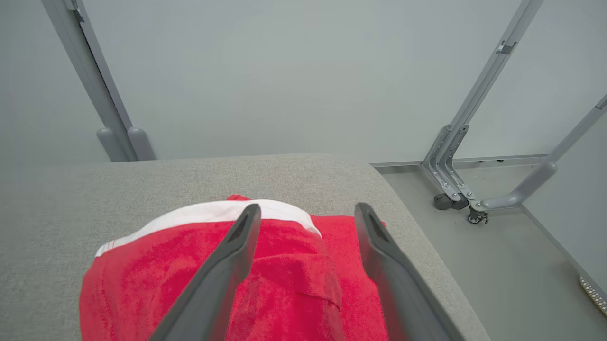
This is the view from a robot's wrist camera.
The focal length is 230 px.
farther from viewpoint the point at (331, 218) vs the point at (289, 52)	the point at (289, 52)
farther from viewpoint the point at (74, 97) vs the point at (492, 156)	the point at (492, 156)
farther from viewpoint the point at (249, 28) vs the point at (346, 219)	the point at (249, 28)
the point at (162, 114) camera range	549 mm
distance the point at (249, 28) to the point at (331, 218)	453 mm
3D distance between the point at (346, 219) and the point at (492, 156)	982 mm
